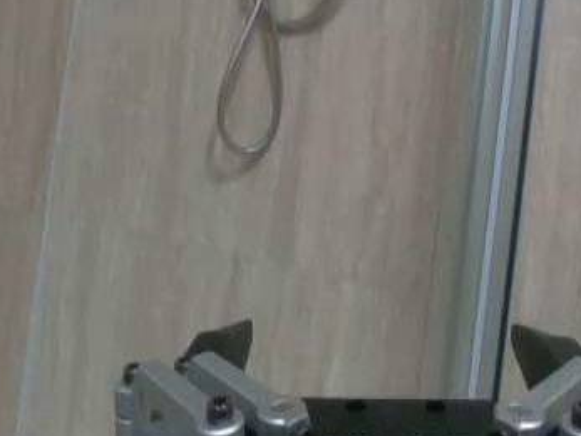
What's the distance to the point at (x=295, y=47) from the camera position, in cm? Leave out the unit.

101.9

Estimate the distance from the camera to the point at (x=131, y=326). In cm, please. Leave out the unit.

107.0

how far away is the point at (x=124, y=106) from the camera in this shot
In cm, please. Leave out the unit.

107.6

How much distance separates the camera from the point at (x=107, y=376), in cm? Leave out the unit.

107.4

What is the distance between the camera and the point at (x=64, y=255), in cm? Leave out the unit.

109.4

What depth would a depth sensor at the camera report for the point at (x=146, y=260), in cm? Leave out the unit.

106.5

